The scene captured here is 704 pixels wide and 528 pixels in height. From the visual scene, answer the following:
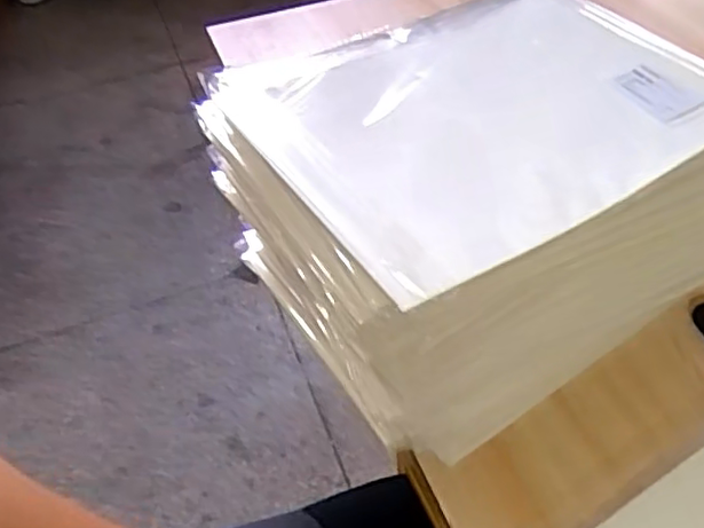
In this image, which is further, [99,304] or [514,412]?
[99,304]

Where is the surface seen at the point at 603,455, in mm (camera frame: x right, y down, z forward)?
(177, 134, 512)

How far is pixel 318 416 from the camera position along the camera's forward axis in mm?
1419

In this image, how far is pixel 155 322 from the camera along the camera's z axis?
1563mm

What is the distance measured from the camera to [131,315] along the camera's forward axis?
5.186ft

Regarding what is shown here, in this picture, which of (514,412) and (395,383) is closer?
(395,383)

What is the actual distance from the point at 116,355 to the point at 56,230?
0.430 metres

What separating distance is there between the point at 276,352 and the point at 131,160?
2.309 ft

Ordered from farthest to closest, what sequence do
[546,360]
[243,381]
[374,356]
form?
1. [243,381]
2. [546,360]
3. [374,356]

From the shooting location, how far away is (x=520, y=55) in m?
0.548

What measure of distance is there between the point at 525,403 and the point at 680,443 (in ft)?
0.359

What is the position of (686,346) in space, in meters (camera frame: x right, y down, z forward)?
(0.260, 0.064, 0.558)

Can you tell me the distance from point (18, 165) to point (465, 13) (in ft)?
5.374

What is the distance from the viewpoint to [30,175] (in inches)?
73.97

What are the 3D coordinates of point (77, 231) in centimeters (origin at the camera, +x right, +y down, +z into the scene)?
(-65.4, -7.9, 177.9)

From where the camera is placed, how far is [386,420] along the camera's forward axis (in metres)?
0.460

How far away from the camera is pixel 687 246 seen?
0.483 metres

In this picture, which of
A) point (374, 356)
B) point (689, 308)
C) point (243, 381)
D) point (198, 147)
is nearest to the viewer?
point (374, 356)

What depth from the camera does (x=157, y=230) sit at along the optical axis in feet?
5.709

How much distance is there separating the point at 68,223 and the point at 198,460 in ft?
2.405

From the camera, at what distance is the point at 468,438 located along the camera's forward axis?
51.5cm

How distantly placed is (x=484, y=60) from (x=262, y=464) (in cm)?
100.8

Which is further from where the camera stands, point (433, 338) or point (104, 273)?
point (104, 273)
